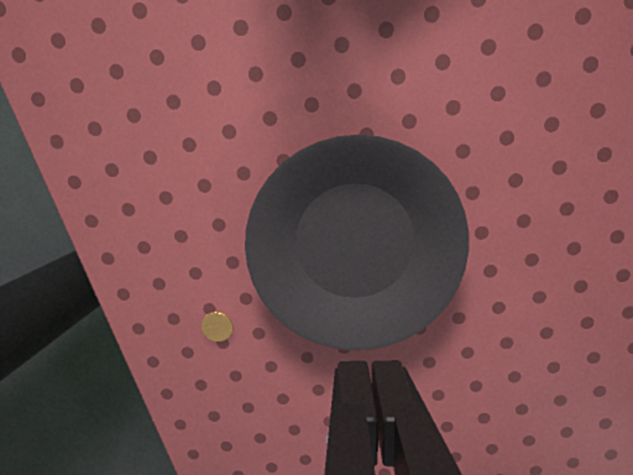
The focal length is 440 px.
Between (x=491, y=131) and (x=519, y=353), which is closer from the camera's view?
(x=491, y=131)

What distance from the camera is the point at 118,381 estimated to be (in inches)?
32.26

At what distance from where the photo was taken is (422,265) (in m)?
0.291

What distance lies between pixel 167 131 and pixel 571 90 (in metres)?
0.254

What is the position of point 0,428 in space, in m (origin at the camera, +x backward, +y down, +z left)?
(-0.565, 0.246, 0.407)

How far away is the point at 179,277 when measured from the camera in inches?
12.17

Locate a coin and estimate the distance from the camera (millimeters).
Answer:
(216,327), 315 millimeters

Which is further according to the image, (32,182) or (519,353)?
(32,182)

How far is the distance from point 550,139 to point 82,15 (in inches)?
11.83

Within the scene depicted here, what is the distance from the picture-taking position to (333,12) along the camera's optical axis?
263mm

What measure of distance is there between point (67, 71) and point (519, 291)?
0.330 meters

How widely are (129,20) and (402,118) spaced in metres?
0.179

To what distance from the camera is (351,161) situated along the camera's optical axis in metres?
0.272

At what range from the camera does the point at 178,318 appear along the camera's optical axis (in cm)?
31.7

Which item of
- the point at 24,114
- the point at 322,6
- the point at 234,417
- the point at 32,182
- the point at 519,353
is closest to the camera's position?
the point at 322,6

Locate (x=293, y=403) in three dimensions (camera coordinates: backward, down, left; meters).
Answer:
(-0.330, 0.125, 0.017)

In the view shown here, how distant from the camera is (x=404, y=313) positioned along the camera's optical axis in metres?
0.293

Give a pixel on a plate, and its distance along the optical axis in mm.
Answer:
(356, 243), 293 mm

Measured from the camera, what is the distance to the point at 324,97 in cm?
27.5
